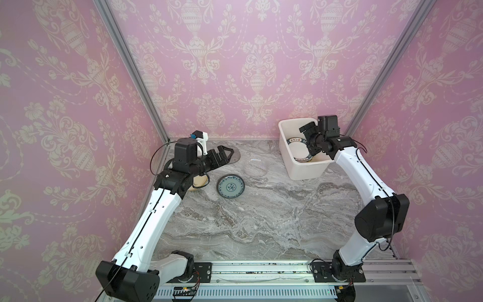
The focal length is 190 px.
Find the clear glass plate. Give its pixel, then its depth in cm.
(255, 168), 109.2 cm
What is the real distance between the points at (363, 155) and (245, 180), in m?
0.715
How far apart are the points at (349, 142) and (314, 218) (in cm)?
45.8
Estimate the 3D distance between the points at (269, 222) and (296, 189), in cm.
23.6
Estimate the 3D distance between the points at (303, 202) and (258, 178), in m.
0.266
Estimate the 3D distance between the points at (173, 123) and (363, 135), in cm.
115.6
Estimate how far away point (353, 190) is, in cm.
99.8
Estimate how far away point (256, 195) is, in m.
0.983
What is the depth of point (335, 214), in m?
0.916
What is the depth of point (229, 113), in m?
1.116
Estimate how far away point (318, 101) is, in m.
1.056
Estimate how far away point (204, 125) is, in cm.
119.2
